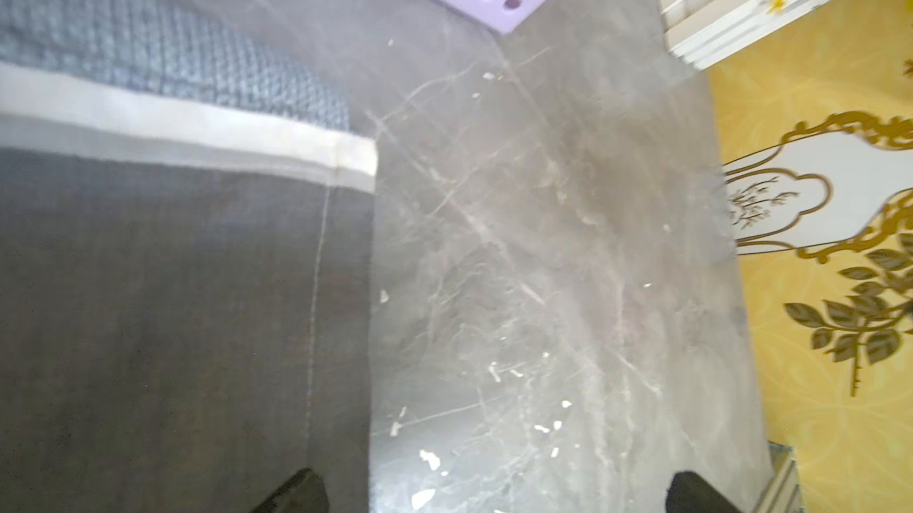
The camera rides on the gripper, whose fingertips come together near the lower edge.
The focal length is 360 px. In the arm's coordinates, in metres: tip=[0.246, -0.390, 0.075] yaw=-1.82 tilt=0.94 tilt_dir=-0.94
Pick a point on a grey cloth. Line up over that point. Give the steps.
Grey cloth: pixel (68, 22)
Spot straight below the gripper: (386, 450)
Error right in the picture ≈ -0.100 m
Error up in the picture ≈ 0.118 m
Picture right, in the arm's axes = (cos(yaw), sin(yaw)) = (cos(-1.82), sin(-1.82)) = (-0.247, -0.969)
Picture up, in the arm's axes = (-sin(yaw), cos(yaw)) = (0.969, -0.247)
Move = error right × picture right + error up × picture up = -0.100 × (-0.247, -0.969) + 0.118 × (0.969, -0.247) = (0.139, 0.068) m
New position = tip + move = (0.246, -0.390) + (0.139, 0.068) = (0.385, -0.322) m
Length of the move = √(0.139² + 0.068²) = 0.155 m
Lined up before moving (within 0.02 m)? 0.155 ≥ 0.02, so no
